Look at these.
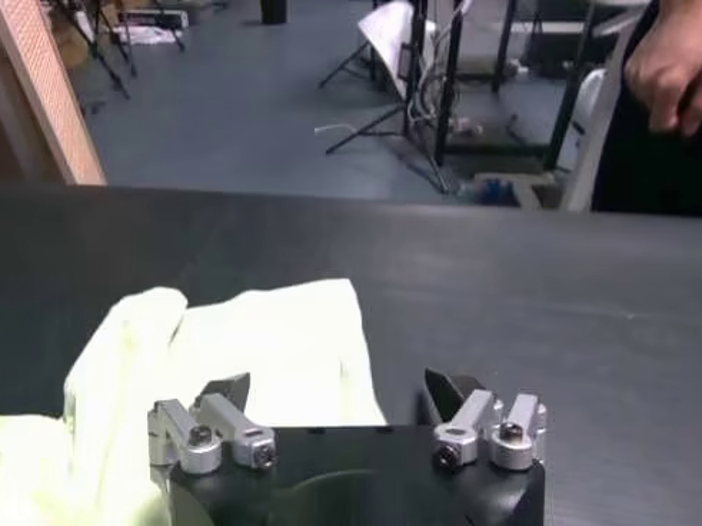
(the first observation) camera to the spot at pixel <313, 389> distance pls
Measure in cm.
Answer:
23.8
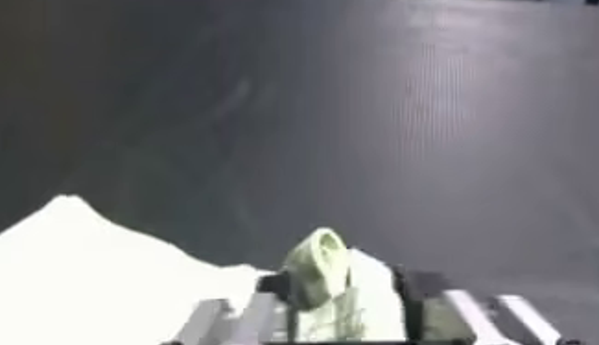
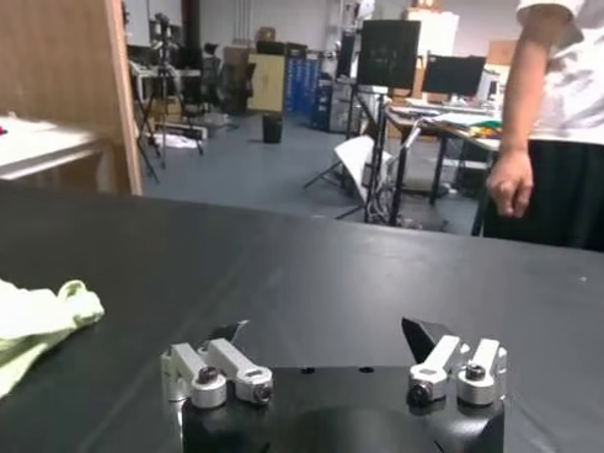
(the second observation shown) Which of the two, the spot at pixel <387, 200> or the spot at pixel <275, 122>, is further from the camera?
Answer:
spot at pixel <275, 122>
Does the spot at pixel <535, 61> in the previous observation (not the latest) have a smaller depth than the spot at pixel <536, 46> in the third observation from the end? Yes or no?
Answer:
yes
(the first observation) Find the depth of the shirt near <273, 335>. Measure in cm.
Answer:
25.8
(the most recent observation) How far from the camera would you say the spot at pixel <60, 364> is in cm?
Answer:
31.0
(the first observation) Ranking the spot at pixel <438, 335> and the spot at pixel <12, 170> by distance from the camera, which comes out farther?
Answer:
spot at pixel <12, 170>
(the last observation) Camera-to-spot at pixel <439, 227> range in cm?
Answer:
284.0
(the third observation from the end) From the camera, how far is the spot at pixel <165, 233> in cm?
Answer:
32.4
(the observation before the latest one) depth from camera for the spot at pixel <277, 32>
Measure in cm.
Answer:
43.0
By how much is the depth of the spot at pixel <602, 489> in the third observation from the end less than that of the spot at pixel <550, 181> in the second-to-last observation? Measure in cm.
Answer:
9.9
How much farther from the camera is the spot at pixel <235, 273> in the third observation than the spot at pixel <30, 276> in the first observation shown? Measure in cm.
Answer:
16.7
